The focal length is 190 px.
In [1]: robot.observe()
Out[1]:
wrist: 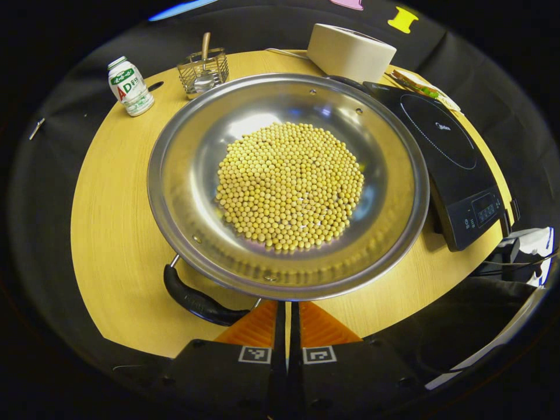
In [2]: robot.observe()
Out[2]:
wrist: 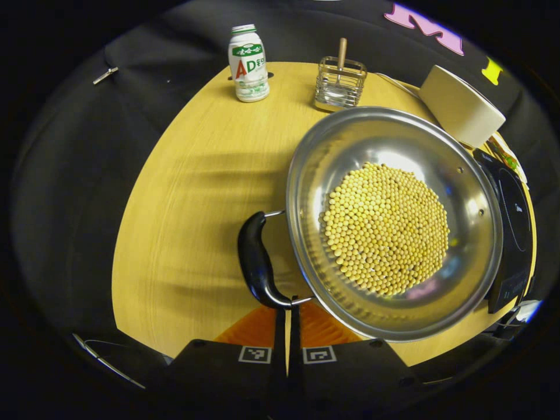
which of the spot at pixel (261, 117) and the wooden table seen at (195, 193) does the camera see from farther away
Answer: spot at pixel (261, 117)
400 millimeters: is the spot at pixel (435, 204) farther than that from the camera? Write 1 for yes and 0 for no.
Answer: 0
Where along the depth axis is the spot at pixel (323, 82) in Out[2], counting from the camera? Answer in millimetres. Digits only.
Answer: 227
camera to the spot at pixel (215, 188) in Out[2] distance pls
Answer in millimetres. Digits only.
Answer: 221
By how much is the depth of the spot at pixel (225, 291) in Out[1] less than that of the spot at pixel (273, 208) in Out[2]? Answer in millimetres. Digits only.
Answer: 37
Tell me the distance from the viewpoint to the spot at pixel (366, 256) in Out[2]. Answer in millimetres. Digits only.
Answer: 173
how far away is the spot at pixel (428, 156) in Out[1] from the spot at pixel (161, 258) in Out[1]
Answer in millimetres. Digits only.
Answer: 374
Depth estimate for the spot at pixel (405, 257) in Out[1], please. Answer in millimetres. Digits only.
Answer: 196
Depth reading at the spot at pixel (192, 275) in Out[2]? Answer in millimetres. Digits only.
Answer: 178
